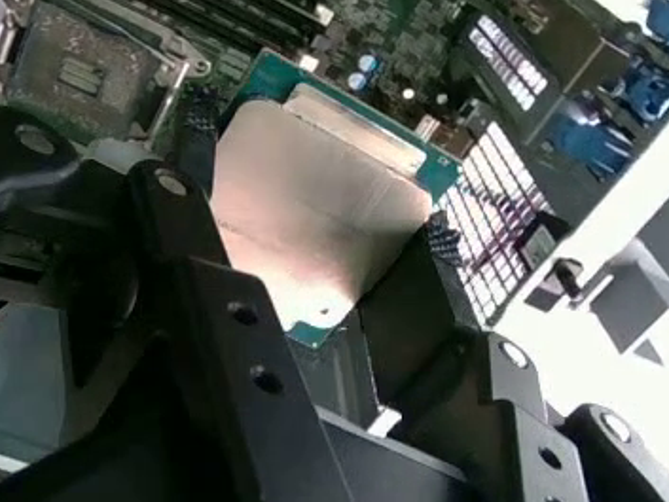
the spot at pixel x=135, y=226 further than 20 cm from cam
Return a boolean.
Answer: false
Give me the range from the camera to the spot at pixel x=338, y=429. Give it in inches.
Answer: 3.5 in
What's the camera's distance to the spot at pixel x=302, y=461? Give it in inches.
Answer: 2.8 in
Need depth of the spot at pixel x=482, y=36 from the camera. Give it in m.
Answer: 0.317 m
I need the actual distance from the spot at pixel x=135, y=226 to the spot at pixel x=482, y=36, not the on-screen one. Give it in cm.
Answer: 25.0 cm
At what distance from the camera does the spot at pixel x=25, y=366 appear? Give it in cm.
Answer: 30.3 cm
